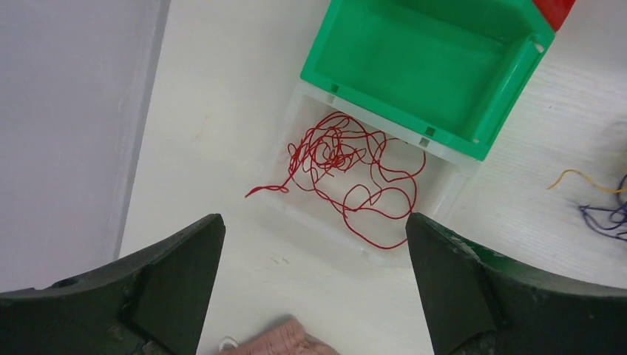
the spot at (310, 259) camera range: 391 millimeters
the spot at (568, 169) distance to camera: 299 millimeters
deeper object, the spot at (234, 117) vs the spot at (507, 15): the spot at (234, 117)
the spot at (276, 206) distance from lens: 303 millimeters
